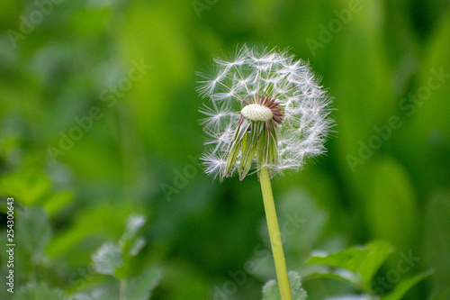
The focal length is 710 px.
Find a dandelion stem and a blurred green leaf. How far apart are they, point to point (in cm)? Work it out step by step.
Dandelion stem: pixel (274, 235), depth ≈ 22.8 cm
Blurred green leaf: pixel (391, 204), depth ≈ 39.0 cm
Difference in the image plane ≈ 7.6 cm
Depth difference = 39.0 − 22.8 = 16.2 cm
Straight-line distance = √(difference in the image plane² + depth difference²) = √(7.6² + 16.2²) = 17.9 cm
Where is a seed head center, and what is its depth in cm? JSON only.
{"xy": [256, 113], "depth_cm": 23.7}
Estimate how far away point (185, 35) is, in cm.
55.2
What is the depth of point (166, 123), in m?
0.52
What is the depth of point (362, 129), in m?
0.44
